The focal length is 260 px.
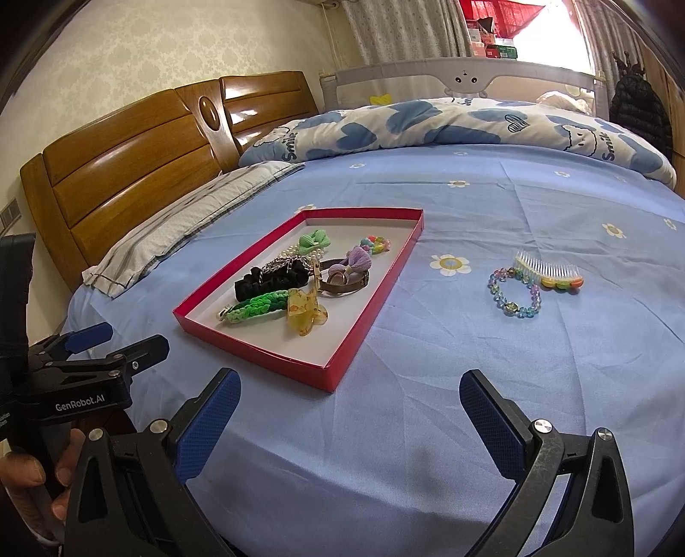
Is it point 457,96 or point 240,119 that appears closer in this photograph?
point 240,119

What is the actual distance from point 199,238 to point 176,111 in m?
0.771

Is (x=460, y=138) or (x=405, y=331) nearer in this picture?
(x=405, y=331)

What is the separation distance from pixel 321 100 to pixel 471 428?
2023mm

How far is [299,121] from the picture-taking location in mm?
1010

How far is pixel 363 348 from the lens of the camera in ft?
0.668

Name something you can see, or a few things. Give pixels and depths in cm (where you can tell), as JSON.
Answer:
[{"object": "sheet", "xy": [428, 429], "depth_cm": 14.0}, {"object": "red tray", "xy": [368, 317], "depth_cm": 21.3}, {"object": "bead bracelet", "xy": [515, 291]}]

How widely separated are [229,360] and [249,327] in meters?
0.045

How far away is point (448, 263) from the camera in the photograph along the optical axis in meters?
0.277

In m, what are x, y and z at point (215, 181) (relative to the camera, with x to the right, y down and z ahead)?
(-0.507, -0.429, 0.854)

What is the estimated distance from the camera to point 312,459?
0.449 ft

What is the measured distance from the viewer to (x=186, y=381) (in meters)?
0.204

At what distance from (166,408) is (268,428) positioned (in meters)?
0.114

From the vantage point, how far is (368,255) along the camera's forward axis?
0.272 m

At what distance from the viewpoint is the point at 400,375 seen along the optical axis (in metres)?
0.176

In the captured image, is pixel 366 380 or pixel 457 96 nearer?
pixel 366 380

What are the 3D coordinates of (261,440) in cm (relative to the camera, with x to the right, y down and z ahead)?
(-5.8, 9.8, 15.2)

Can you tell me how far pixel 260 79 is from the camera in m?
1.078
